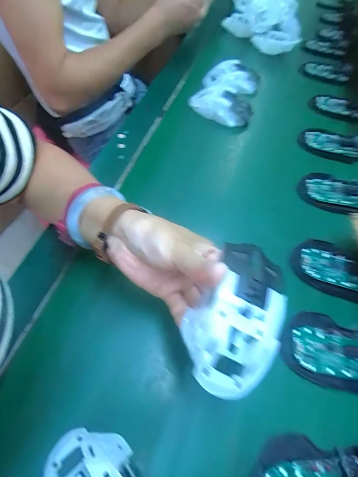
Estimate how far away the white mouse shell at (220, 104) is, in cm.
48.1
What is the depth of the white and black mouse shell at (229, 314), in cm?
19.6
